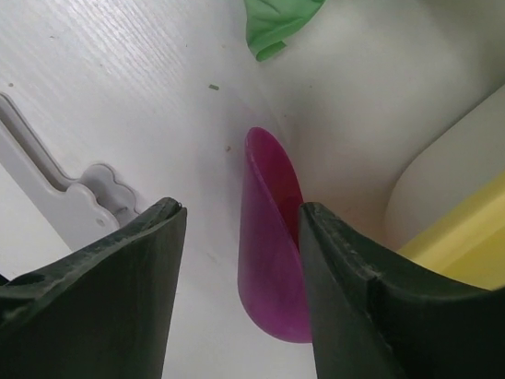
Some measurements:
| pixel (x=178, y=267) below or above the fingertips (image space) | below |
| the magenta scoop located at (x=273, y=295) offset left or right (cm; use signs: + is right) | +1.4 |
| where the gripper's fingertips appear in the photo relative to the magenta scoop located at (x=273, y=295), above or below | above |
